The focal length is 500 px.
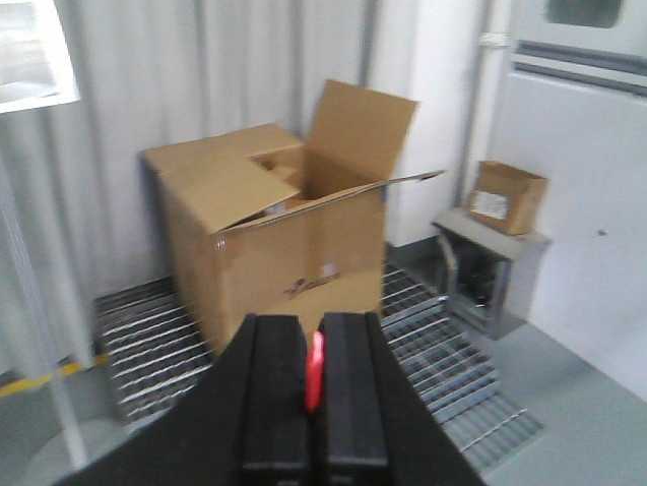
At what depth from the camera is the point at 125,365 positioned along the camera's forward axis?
53.45 inches

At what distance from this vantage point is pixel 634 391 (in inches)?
60.71

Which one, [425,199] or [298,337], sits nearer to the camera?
[298,337]

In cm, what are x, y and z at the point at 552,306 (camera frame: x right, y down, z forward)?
(76.9, 21.2, 172.8)

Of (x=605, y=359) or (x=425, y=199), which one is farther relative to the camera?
(x=425, y=199)

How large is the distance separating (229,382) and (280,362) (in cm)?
1.1

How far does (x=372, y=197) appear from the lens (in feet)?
4.18

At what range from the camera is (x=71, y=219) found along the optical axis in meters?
1.47

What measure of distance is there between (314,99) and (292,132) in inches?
5.86

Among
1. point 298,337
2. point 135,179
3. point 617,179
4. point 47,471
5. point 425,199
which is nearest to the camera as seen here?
point 298,337

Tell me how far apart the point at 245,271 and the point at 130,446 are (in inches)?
42.88

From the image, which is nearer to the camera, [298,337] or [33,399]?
[298,337]

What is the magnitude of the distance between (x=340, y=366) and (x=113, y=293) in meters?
1.76

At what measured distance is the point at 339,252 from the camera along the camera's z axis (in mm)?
1290

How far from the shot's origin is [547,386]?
1.57 m

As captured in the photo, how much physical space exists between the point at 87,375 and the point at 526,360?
4.574 feet

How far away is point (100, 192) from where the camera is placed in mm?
1528

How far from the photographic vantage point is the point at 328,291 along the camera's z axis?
4.350 ft

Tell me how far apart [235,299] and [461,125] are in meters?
1.20

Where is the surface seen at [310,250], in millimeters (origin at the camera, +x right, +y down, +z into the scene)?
(-32, 19, 1231)

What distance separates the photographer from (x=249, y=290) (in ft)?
3.86

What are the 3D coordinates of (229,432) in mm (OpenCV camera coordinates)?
(-14, 27, 74)

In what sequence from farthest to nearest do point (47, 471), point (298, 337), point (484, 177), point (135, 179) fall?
point (484, 177) → point (135, 179) → point (47, 471) → point (298, 337)
